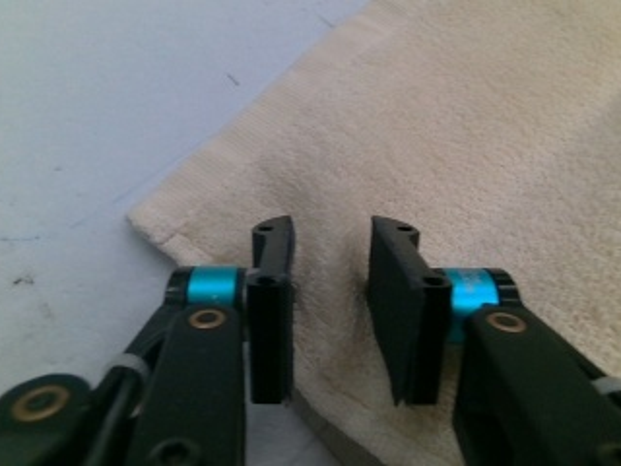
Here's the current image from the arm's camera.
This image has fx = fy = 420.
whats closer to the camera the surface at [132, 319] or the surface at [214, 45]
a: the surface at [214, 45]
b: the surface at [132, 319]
b: the surface at [132, 319]
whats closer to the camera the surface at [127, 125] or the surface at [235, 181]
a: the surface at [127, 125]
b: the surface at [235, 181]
b: the surface at [235, 181]
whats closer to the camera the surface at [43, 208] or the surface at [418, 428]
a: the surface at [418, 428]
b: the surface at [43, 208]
a: the surface at [418, 428]
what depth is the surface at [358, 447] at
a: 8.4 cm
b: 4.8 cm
a: 8.4 cm
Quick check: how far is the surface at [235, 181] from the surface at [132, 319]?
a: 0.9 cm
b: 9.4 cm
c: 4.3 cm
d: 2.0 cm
c: 4.3 cm
